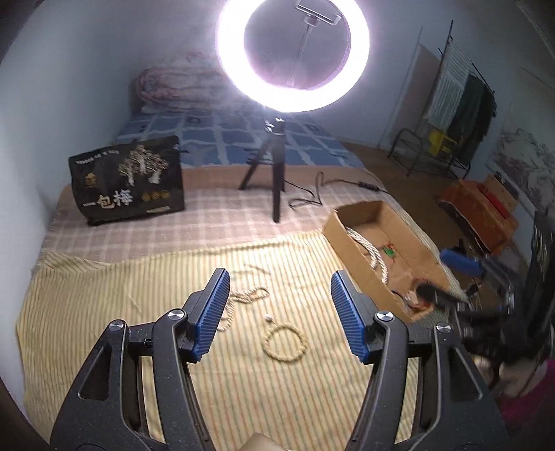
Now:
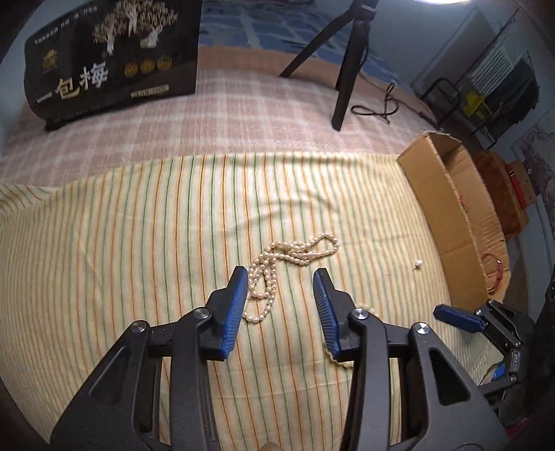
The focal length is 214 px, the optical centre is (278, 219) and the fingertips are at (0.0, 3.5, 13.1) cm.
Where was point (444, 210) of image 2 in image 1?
[354, 259]
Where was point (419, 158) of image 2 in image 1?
[332, 228]
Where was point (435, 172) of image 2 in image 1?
[342, 235]
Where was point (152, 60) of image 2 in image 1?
[158, 192]
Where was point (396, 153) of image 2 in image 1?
[322, 227]
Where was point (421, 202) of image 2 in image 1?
[341, 257]
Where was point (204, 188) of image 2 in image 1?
[194, 267]
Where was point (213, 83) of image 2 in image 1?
[195, 201]
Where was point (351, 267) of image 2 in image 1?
[278, 304]
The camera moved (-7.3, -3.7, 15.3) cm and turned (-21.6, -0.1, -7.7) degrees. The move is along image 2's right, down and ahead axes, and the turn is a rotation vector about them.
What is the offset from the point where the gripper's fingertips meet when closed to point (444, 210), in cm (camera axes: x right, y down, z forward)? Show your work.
Same point in image 1: (354, 259)
Lens distortion: too large to triangulate
Depth ≈ 20.4 cm
Right of the camera ≈ 20.3 cm
Down from the camera ≈ -1.1 cm
Offset = (right, down, depth) - fingertips = (20.3, -1.1, 20.4) - (0.0, 3.5, 13.1) = (20.3, -4.6, 7.3) cm
Between the fingers? no
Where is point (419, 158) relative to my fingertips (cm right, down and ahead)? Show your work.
Same point in image 1: (332, 228)
Lens distortion: too large to triangulate
Depth ≈ 22.6 cm
Right of the camera ≈ 18.3 cm
Down from the camera ≈ -7.9 cm
Offset = (right, down, depth) - fingertips = (18.3, -7.9, 22.6) - (0.0, 3.5, 13.1) = (18.3, -11.4, 9.5) cm
Between the fingers? no
